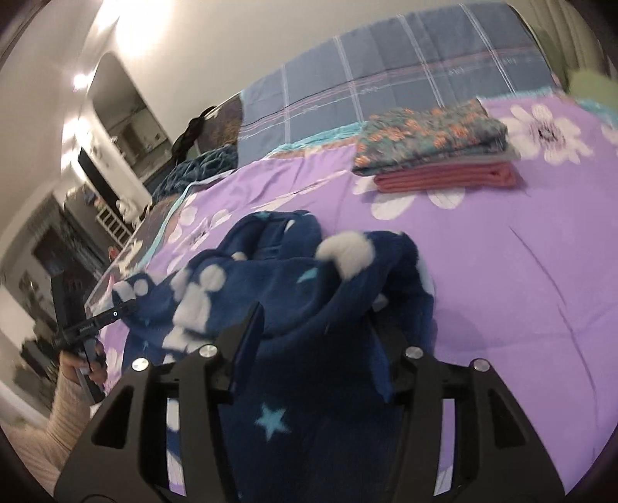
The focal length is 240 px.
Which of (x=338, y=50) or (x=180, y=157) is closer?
(x=338, y=50)

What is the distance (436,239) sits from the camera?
8.17 inches

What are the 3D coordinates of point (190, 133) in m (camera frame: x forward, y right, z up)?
(1.281, -0.768, 0.729)

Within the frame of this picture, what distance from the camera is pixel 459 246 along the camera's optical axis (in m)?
0.187

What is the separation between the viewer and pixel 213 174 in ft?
3.769

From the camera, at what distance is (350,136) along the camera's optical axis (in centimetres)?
74.7

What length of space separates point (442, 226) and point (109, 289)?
36.69 inches

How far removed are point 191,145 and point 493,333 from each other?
170.9cm

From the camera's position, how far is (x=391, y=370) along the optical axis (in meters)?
0.073

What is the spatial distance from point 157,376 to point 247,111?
4.115ft

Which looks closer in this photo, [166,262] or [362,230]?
[362,230]

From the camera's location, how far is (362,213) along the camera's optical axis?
0.973 ft

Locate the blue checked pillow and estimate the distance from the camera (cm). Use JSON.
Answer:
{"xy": [386, 77], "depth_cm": 69.6}

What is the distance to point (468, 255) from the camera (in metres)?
0.175

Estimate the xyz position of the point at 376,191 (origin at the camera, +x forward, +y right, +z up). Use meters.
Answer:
(0.318, 0.094, 0.076)

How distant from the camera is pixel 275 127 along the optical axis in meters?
0.947

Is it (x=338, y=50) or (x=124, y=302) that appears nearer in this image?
(x=124, y=302)

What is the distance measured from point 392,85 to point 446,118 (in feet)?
1.989
